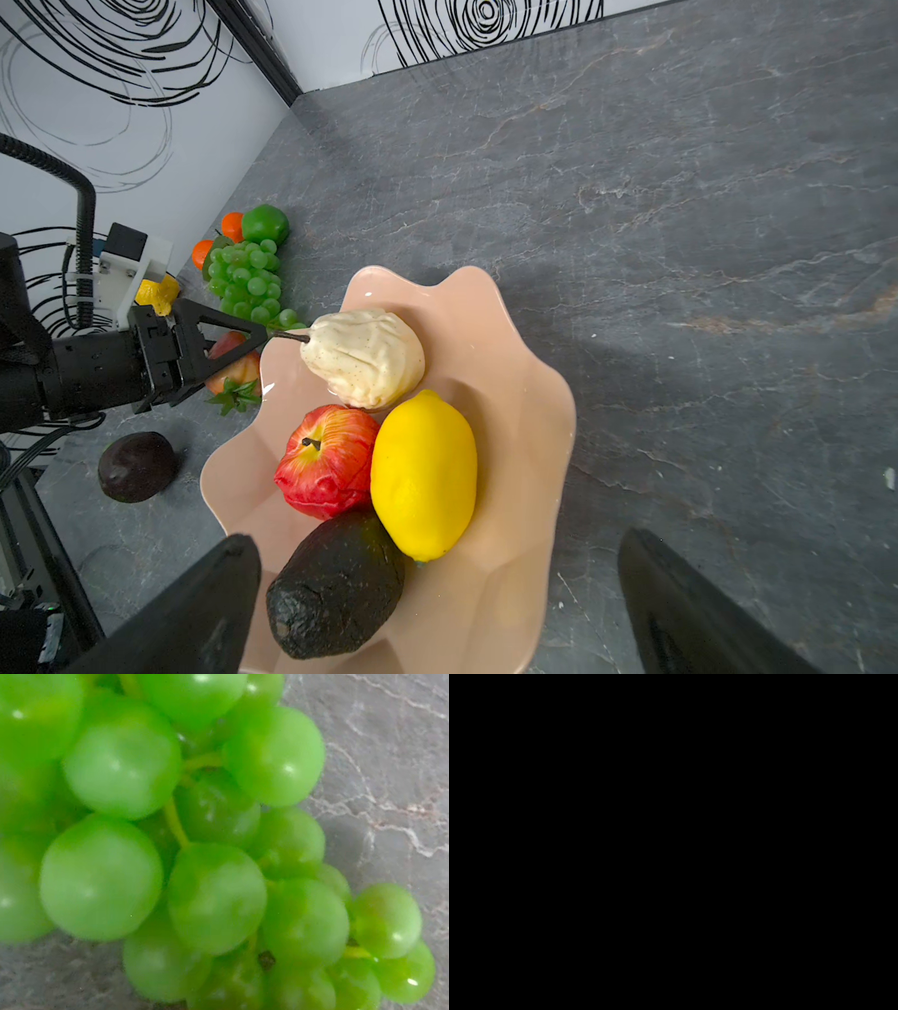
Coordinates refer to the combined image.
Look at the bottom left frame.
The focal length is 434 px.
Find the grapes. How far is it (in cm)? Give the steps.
Location: (109, 729)
Opposite edges: (98, 811), (152, 710)
Span in the image = √((152 − 98)² + (811 − 710)²) = 115 px
Real span ≈ 1.7 cm
Depth = focal length × real span ÷ span in the image = 434 × 1.7 ÷ 115 = 6.4 cm
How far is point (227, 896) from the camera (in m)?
0.074
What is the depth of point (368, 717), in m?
0.141
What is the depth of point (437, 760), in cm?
14.9
